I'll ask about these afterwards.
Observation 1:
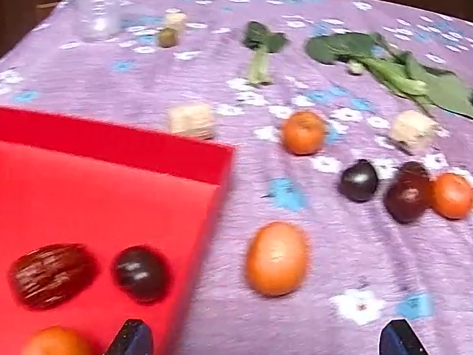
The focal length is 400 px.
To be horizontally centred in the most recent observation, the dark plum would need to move right.
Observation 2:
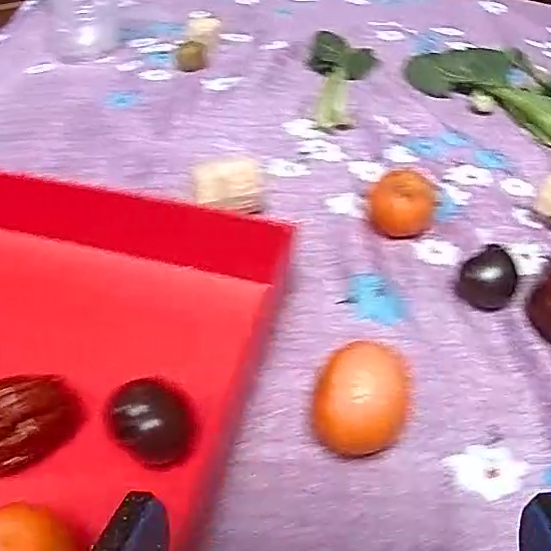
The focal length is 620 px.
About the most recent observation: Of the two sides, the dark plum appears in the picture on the left.
